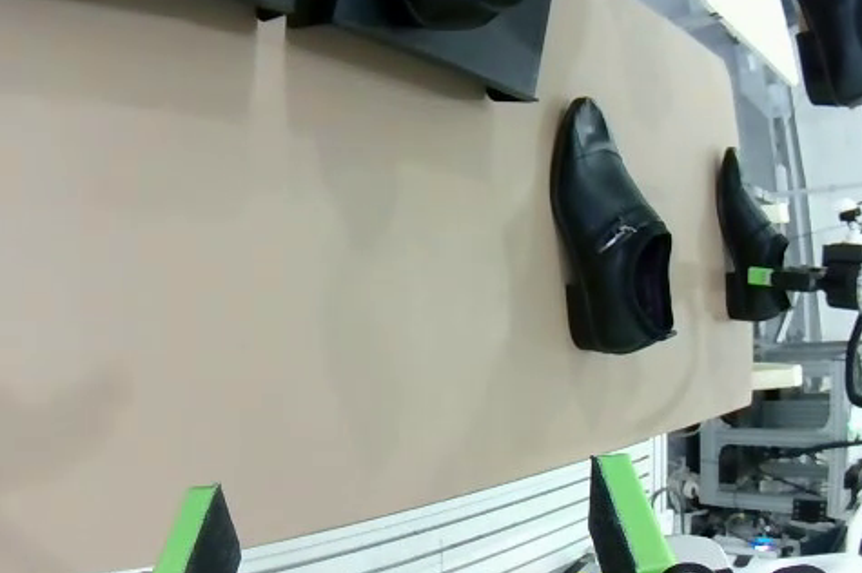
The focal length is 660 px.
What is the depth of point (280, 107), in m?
0.46
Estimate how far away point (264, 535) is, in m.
0.44
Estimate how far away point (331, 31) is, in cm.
49.3
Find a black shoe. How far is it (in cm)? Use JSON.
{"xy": [619, 245], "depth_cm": 61.3}
